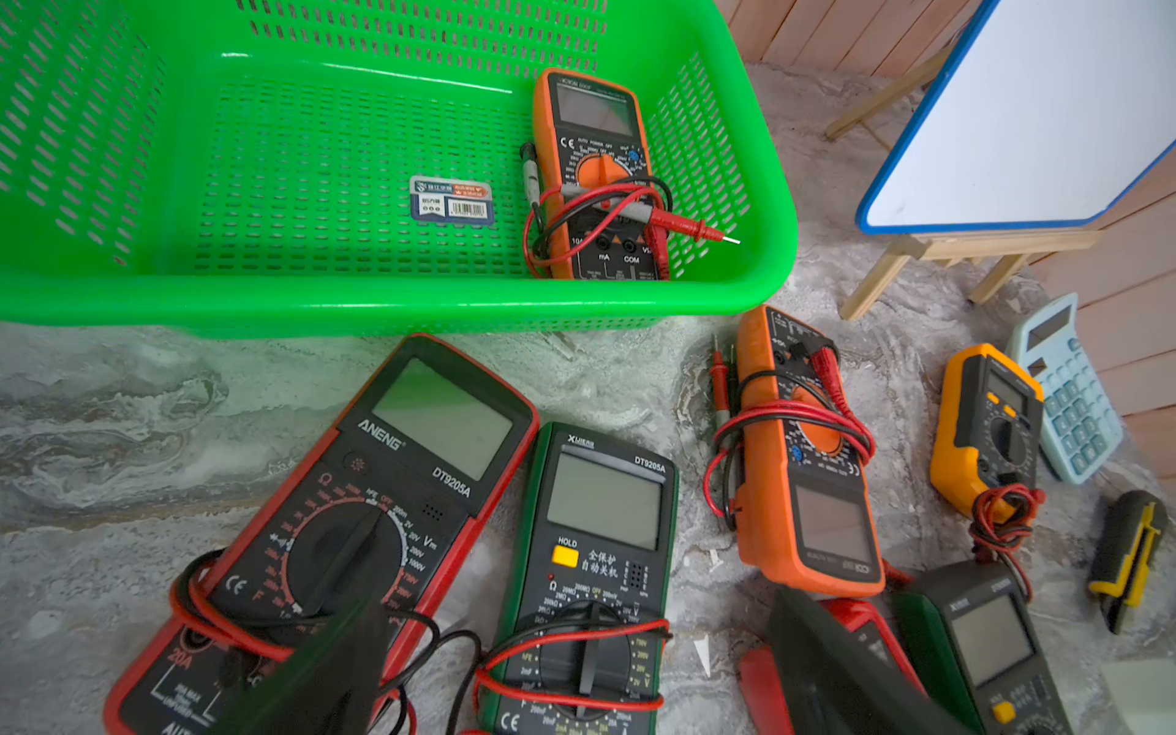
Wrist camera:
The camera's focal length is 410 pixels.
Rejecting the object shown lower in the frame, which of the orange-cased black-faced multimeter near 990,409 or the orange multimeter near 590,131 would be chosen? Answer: The orange multimeter
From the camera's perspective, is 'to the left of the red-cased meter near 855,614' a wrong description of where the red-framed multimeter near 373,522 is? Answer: No
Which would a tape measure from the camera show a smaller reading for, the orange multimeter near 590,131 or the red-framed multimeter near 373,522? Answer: The red-framed multimeter
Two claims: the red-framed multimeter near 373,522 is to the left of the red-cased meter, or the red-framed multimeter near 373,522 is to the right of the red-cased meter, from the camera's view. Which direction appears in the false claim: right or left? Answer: Right
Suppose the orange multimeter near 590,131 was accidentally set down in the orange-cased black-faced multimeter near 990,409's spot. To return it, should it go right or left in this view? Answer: Left
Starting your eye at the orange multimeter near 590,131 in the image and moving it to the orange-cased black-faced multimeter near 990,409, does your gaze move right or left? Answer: Right
